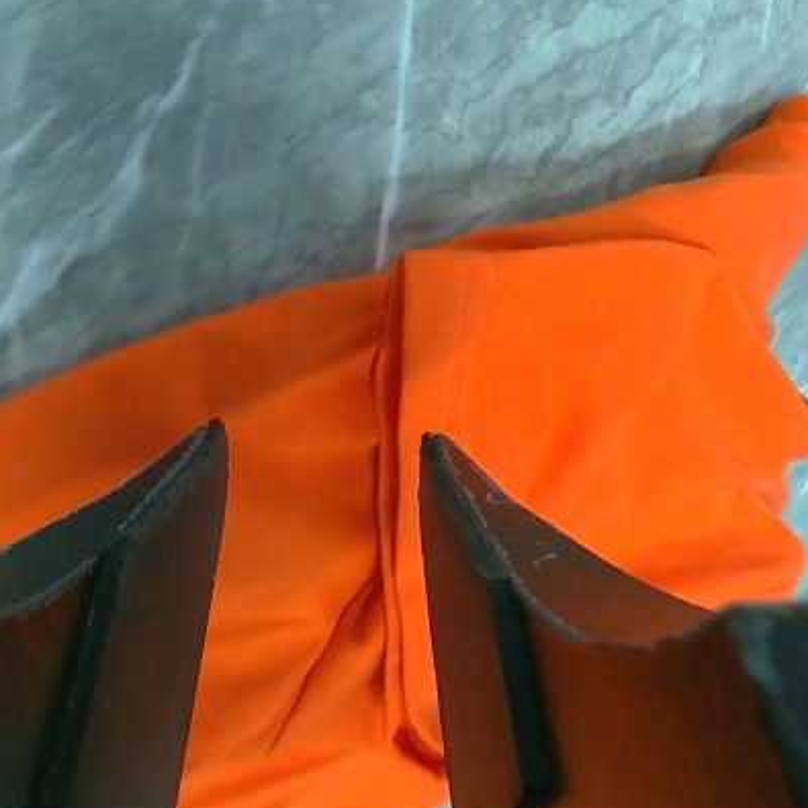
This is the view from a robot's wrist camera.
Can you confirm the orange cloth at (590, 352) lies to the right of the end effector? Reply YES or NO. YES.
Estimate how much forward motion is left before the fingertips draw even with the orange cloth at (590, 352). 43 mm.
